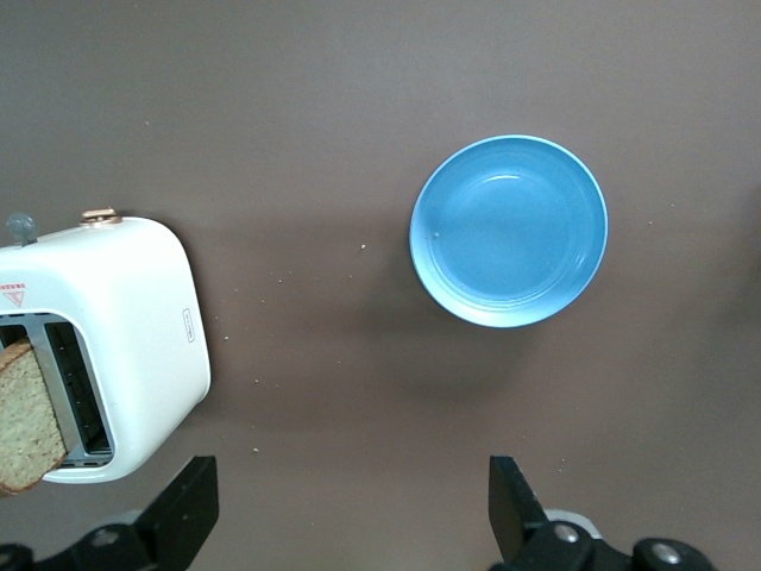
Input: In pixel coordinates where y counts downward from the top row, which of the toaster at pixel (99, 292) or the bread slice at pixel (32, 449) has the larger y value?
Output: the bread slice
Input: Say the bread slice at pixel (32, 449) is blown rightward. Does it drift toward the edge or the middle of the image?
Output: the middle
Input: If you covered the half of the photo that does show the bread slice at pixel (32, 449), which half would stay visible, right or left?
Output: right
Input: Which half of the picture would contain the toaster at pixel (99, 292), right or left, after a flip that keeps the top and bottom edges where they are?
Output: right
